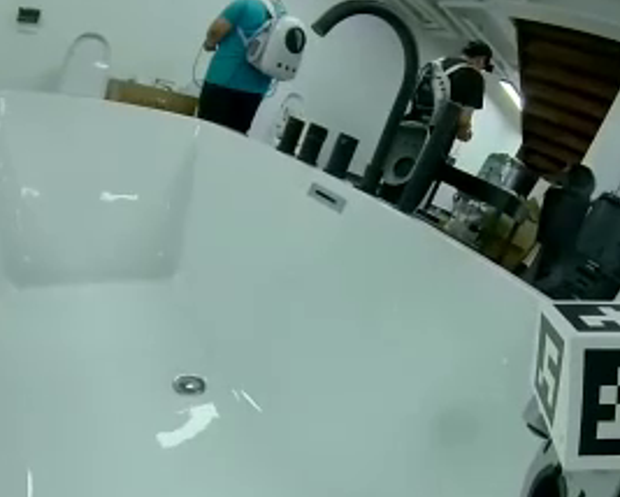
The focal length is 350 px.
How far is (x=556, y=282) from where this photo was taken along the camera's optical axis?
167.9 cm

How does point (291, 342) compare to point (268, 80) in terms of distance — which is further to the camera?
point (268, 80)

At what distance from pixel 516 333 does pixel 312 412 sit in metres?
0.385

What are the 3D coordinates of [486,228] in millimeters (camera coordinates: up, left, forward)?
(244, -1515, 2937)

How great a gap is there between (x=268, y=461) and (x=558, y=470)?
0.506 m

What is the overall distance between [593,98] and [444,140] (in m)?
4.153

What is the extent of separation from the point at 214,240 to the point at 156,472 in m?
0.607

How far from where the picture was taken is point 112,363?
0.678m

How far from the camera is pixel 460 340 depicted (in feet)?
1.405

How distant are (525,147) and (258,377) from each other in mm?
5248

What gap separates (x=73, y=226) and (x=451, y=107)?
94.7 cm

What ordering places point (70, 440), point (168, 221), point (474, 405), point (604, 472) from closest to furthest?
point (604, 472), point (474, 405), point (70, 440), point (168, 221)

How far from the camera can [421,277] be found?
49.5 cm

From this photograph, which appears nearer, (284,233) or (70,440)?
(70,440)

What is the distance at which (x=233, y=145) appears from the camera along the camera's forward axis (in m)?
0.995

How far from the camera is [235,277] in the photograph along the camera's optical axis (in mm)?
851

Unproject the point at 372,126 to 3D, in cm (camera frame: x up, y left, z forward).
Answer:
(156.9, -74.4, 461.4)

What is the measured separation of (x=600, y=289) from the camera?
233.5cm

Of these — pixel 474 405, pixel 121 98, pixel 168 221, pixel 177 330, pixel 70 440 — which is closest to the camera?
pixel 474 405

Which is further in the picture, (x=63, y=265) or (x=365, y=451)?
(x=63, y=265)

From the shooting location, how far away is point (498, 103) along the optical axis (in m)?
4.978

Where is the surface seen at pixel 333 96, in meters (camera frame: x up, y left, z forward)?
(1.735, -0.219, 4.160)

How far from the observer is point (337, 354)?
57.8cm
